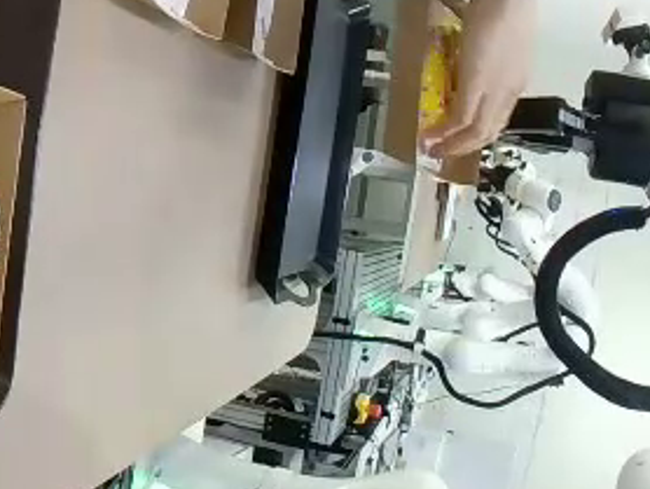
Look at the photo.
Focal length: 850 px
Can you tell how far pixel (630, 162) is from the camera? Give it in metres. Approx. 0.646 metres.
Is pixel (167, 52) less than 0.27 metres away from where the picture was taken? No.
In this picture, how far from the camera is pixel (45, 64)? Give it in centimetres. Approx. 39.3 centimetres.
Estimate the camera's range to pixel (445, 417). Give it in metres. Approx. 2.808 metres.
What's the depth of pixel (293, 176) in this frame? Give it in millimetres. Approx. 886 millimetres.
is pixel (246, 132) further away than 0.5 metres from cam Yes.
